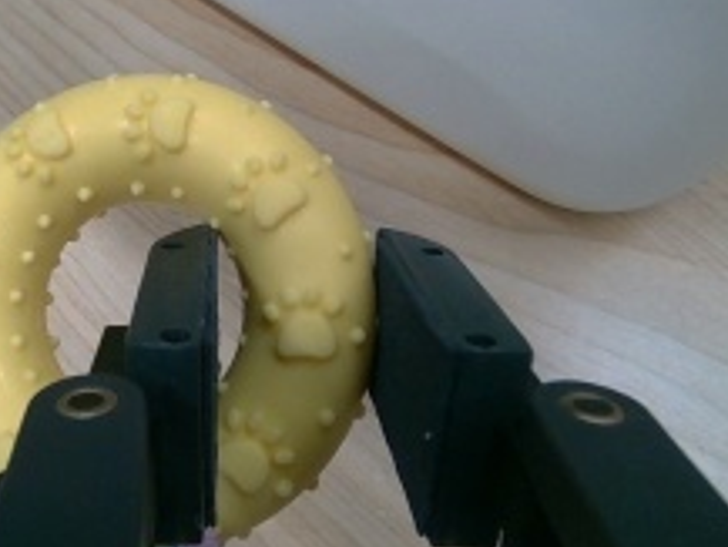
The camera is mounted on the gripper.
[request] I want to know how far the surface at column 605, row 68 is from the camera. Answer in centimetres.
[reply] Roughly 15.8cm.
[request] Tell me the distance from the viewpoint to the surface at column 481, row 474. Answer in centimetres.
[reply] It's roughly 8.2cm from the lens.
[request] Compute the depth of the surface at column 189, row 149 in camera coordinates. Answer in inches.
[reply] Depth: 3.7in.
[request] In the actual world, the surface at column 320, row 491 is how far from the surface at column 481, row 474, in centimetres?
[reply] ~10.7cm
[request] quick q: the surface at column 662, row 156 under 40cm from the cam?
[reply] yes
